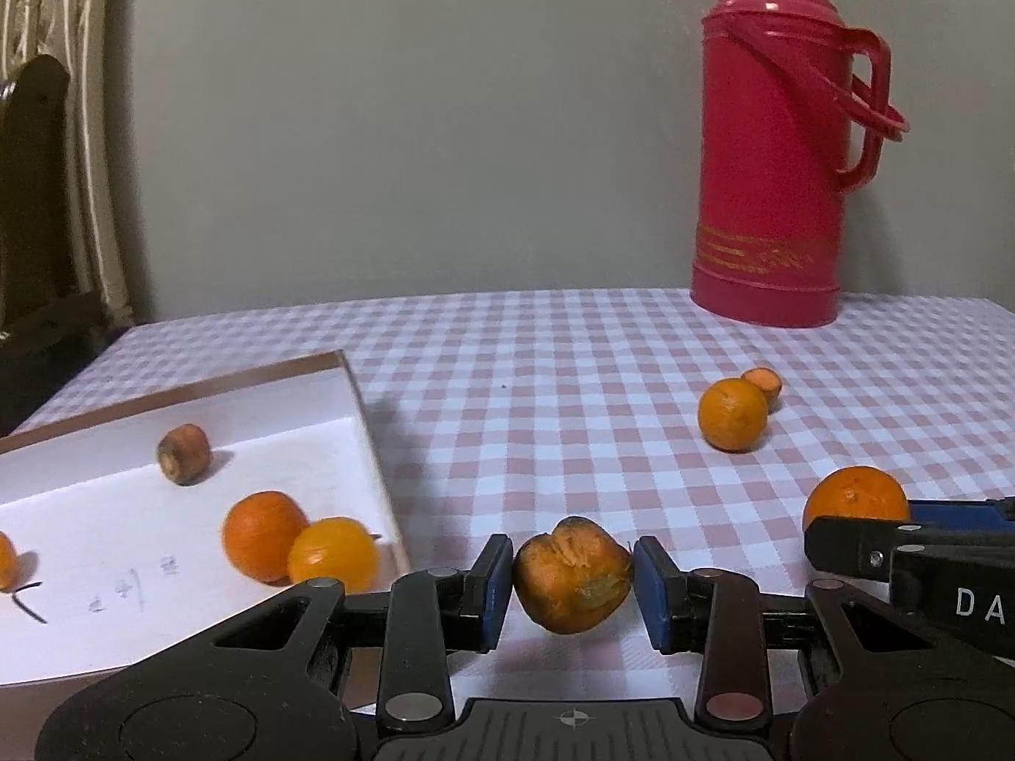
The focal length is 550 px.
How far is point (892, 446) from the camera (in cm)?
29.2
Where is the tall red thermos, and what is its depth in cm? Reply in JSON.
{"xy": [780, 147], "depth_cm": 39.6}
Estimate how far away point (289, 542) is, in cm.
19.0
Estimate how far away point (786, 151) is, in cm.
39.6
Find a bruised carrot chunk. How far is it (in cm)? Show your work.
Pixel: (572, 582)
Edge pixels: (524, 608), (619, 545)
Size in the image = √((619 − 524)² + (608 − 545)²) = 114 px
Real size ≈ 3.0 cm
Distance from the camera = focal length × real size / size in the image = 550 × 3.0 / 114 = 14.5 cm
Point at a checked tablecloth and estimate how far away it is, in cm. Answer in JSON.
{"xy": [539, 366], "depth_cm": 39.0}
